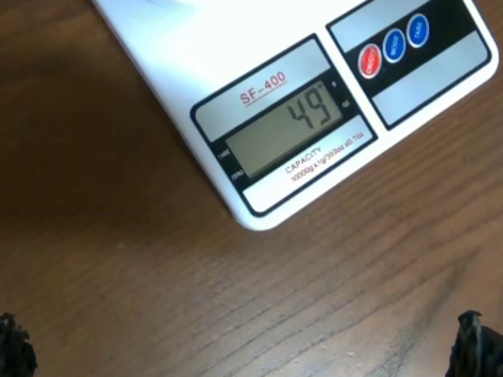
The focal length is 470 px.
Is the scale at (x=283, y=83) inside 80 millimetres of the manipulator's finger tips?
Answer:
no
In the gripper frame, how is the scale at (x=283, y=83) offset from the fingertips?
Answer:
right: 17 millimetres, then up: 22 millimetres, then forward: 133 millimetres
